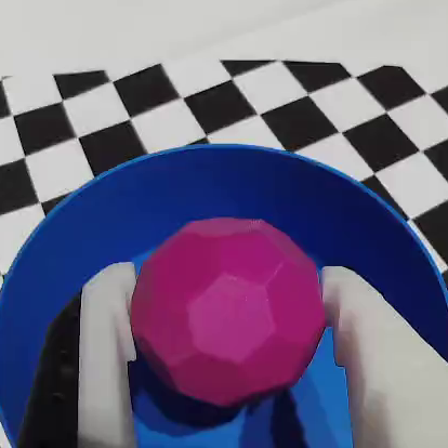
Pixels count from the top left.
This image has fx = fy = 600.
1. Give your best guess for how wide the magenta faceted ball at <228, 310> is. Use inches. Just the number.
1.4
